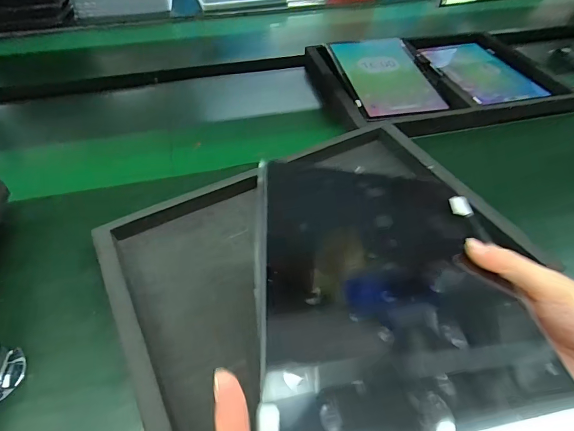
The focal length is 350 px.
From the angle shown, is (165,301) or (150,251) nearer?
(165,301)

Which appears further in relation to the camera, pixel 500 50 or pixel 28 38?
pixel 28 38

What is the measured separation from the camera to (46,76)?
1064 millimetres

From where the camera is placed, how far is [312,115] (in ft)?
2.32

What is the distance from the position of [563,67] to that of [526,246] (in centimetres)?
76.0

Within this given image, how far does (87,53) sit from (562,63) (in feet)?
4.37

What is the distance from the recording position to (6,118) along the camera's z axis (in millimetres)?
935

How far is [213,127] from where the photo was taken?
0.83 m

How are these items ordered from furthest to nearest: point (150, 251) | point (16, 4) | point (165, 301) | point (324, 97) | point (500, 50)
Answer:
point (16, 4) → point (500, 50) → point (324, 97) → point (150, 251) → point (165, 301)

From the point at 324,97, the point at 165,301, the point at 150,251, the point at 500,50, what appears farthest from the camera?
the point at 500,50

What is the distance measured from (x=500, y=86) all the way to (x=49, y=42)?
1.19 meters

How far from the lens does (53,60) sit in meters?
1.05

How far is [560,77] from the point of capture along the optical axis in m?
0.88

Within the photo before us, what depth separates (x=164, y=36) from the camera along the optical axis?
109.3 cm

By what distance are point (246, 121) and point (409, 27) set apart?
114.8cm

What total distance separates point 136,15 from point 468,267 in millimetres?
1159

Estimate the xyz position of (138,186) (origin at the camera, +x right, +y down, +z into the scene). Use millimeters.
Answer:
(-212, -42, 499)

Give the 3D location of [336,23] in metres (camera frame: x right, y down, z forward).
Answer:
(0.180, -0.691, 1.258)

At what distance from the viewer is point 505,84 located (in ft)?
2.36

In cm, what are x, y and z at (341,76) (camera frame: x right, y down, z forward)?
(10.3, -26.5, 66.4)

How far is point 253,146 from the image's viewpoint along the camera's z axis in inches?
31.69

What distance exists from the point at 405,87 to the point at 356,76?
3.73 inches
